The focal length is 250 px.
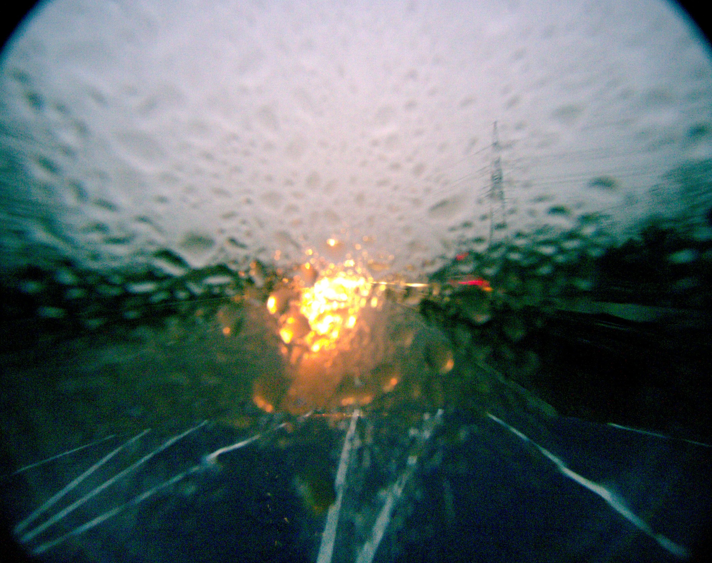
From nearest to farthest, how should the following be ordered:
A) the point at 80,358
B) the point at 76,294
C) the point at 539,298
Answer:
the point at 539,298, the point at 80,358, the point at 76,294

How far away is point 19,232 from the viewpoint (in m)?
15.3

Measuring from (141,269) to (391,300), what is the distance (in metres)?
30.6

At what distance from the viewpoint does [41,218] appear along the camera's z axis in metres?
14.5

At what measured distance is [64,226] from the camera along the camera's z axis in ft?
49.7

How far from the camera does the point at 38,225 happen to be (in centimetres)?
1483

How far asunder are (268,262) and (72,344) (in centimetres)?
4135

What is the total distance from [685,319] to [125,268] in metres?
41.3

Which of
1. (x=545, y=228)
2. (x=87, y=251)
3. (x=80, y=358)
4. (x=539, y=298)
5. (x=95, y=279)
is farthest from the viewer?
(x=545, y=228)

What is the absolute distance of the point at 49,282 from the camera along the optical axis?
76.6 feet

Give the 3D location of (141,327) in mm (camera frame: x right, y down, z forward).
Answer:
(-9384, 1887, 10884)

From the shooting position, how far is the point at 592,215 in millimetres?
54650

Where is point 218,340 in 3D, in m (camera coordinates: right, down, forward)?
(-4.29, 1.73, 7.74)

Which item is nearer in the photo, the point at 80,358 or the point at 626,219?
the point at 80,358

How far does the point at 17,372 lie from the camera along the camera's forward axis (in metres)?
7.42

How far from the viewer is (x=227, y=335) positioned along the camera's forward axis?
8393 mm

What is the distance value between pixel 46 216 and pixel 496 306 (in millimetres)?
25334

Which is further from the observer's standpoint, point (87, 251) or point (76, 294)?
point (76, 294)

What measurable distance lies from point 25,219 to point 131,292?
16105 millimetres

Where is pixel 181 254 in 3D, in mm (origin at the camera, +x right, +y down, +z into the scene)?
(-26019, -4314, 36968)

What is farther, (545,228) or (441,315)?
(545,228)

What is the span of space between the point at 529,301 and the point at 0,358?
13.2 metres

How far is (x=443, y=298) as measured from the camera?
11.5m
